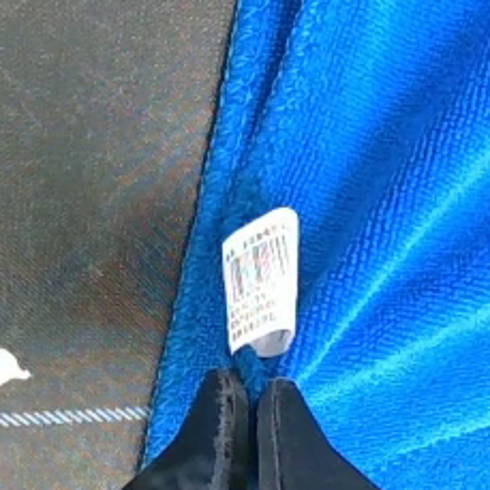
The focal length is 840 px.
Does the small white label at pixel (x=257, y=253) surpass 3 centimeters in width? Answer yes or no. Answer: No.
